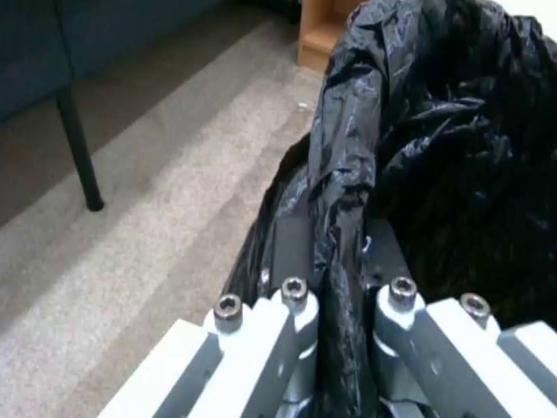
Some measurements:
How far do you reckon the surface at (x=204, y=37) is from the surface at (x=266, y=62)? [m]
0.244 meters
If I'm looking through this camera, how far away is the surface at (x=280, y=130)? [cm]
84.1 centimeters
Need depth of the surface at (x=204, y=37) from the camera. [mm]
1142 millimeters
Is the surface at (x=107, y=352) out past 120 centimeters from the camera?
no
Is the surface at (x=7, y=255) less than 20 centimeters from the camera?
no
